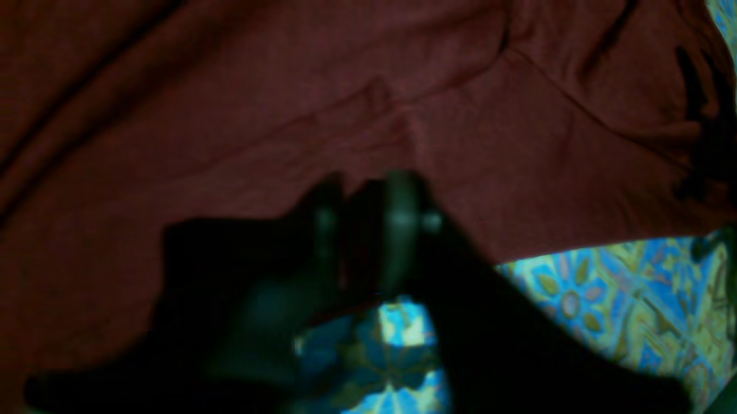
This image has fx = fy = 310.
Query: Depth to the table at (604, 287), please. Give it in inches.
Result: 7.9 in
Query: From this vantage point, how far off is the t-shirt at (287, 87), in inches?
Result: 5.4 in
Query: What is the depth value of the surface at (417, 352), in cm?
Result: 14.8 cm
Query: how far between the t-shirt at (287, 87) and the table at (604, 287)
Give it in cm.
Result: 22.3 cm
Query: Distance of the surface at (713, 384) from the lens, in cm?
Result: 23.3 cm
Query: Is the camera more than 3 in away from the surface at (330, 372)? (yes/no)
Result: Yes
